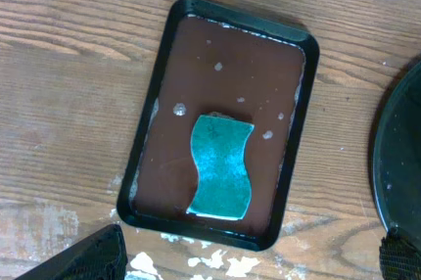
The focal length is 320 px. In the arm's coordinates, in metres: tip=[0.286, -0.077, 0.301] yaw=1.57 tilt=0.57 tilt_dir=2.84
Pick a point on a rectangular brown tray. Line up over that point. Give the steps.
Rectangular brown tray: pixel (164, 92)
Spot straight below the gripper: (207, 179)
Offset right in the image ≈ -0.053 m
Offset up in the image ≈ 0.106 m
Image right, in the arm's axes = (cos(yaw), sin(yaw)) = (cos(1.57), sin(1.57)) = (0.001, 1.000)
Image up, in the arm's axes = (-sin(yaw), cos(yaw)) = (-1.000, 0.001)
Move = offset right * image right + offset up * image up = -0.053 * (0.001, 1.000) + 0.106 * (-1.000, 0.001) = (-0.106, -0.053) m
Target = tip + move = (0.286, -0.077) + (-0.106, -0.053) = (0.180, -0.130) m
Length of the move = sqrt((-0.106)^2 + (-0.053)^2) = 0.119 m
Lined up already (within 0.02 m)? 0.119 >= 0.02, so no
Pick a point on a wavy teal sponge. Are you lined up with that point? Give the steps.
Wavy teal sponge: pixel (223, 168)
Spot straight below the gripper: (207, 179)
Offset right in the image ≈ 0.019 m
Offset up in the image ≈ 0.013 m
Image right, in the arm's axes = (cos(yaw), sin(yaw)) = (cos(1.57), sin(1.57)) = (0.001, 1.000)
Image up, in the arm's axes = (-sin(yaw), cos(yaw)) = (-1.000, 0.001)
Move = offset right * image right + offset up * image up = 0.019 * (0.001, 1.000) + 0.013 * (-1.000, 0.001) = (-0.013, 0.019) m
Target = tip + move = (0.286, -0.077) + (-0.013, 0.019) = (0.273, -0.058) m
Length of the move = sqrt((-0.013)^2 + 0.019^2) = 0.023 m
Lined up (within 0.02 m)? 0.023 >= 0.02, so no
